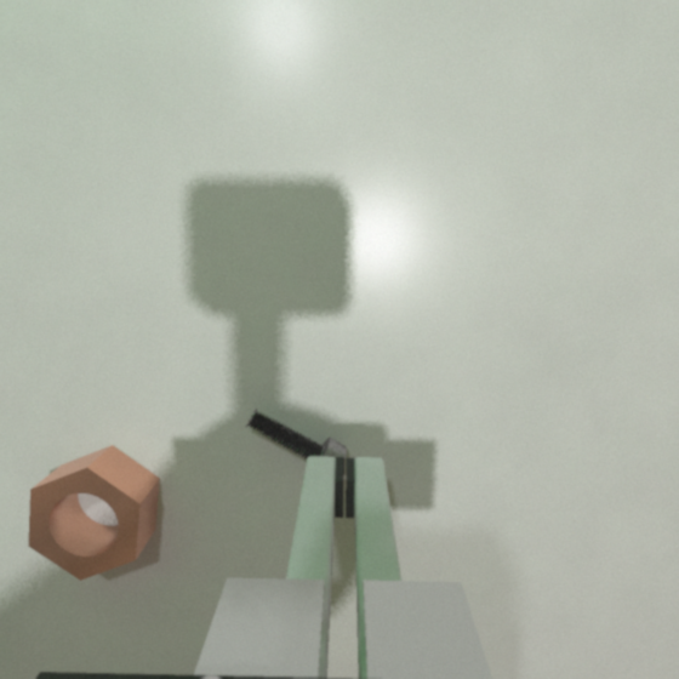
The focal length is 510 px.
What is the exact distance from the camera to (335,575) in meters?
0.206

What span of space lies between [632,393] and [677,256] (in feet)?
0.173

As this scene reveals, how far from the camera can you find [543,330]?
0.188 metres

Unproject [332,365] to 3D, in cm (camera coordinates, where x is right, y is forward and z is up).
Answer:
(-0.3, 19.0, -1.0)

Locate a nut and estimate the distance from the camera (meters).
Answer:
[78, 530], 0.192 meters

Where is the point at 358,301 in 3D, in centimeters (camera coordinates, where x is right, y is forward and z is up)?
(0.7, 18.6, 1.4)

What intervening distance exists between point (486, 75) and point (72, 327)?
0.173 metres

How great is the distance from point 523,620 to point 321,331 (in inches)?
5.80

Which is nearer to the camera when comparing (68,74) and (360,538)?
(360,538)

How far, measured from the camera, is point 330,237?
182 millimetres

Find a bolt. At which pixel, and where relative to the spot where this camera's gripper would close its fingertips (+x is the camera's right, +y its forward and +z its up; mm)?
(295, 439), offset (-18, 32, 5)

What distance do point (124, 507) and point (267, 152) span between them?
13.5 centimetres

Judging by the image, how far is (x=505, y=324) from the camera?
0.615ft

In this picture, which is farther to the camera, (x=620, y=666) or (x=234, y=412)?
(x=620, y=666)

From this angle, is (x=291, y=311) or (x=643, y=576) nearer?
(x=291, y=311)

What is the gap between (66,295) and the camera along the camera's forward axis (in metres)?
0.185

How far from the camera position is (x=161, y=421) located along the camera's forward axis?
0.194m

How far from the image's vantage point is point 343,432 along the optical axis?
7.68 inches

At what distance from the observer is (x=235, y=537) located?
20.3cm
